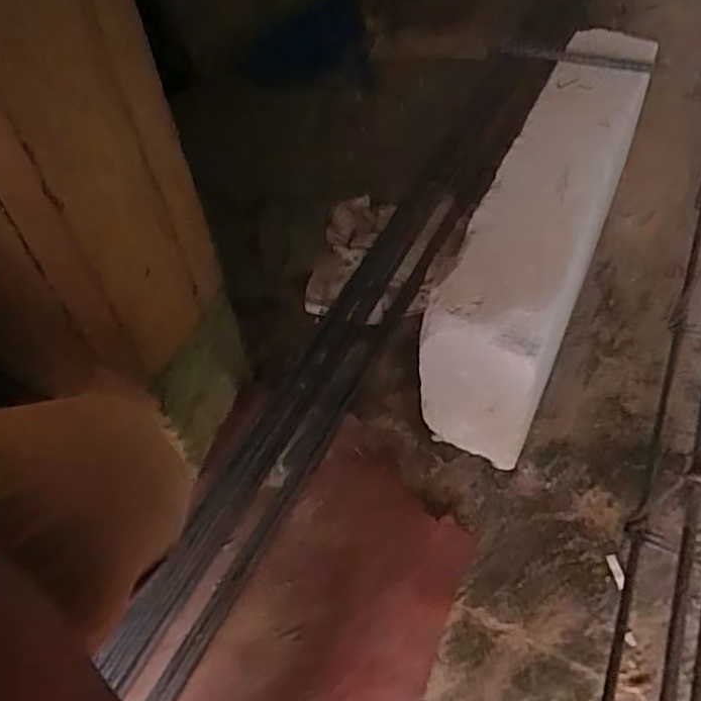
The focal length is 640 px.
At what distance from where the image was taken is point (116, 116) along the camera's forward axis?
387mm

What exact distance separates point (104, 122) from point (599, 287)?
0.617 m

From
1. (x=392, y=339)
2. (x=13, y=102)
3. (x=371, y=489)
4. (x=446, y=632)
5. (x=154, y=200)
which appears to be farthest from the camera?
(x=392, y=339)

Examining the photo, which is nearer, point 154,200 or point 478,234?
point 154,200

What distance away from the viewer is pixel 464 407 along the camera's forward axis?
1.955 ft

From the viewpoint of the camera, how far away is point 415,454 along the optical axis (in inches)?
26.76

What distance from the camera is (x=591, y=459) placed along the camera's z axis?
2.204 ft

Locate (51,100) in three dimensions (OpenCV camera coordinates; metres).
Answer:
(-0.166, -0.139, 0.333)

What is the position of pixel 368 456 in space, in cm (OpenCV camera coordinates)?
(1.7, 10.9, 68.3)

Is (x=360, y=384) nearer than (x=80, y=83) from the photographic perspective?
No

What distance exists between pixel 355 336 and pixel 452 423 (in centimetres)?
20.2

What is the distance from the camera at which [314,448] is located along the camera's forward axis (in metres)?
0.681

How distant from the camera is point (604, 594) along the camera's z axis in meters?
0.594

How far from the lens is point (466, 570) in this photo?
0.609 m

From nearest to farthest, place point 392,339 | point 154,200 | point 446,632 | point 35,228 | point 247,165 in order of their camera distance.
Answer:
point 35,228, point 154,200, point 446,632, point 392,339, point 247,165

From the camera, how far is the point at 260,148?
1.241m

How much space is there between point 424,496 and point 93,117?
0.466m

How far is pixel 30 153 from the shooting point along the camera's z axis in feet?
1.134

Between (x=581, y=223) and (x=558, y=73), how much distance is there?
32.5 centimetres

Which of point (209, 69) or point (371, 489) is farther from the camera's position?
point (209, 69)

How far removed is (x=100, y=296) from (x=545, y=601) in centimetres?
45.6

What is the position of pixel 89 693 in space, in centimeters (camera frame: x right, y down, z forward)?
(-12.6, 16.4, 31.1)

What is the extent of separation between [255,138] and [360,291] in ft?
2.022
